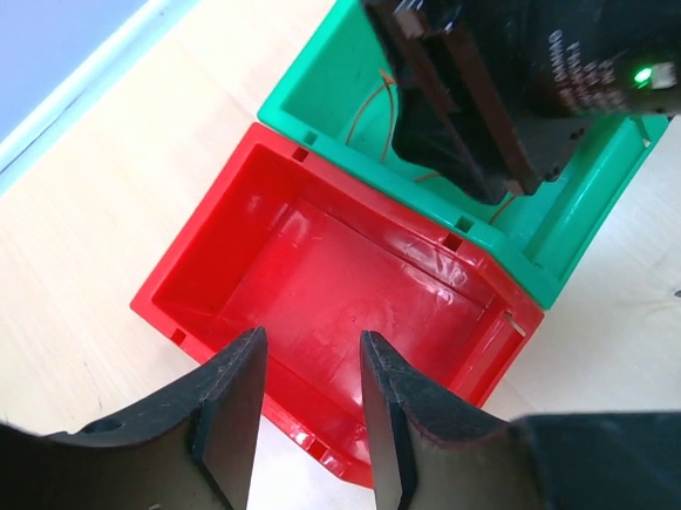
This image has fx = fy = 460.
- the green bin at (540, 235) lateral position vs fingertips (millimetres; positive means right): +117
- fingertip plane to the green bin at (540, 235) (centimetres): 9.1
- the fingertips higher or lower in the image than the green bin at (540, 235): lower
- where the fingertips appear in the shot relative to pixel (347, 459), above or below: above
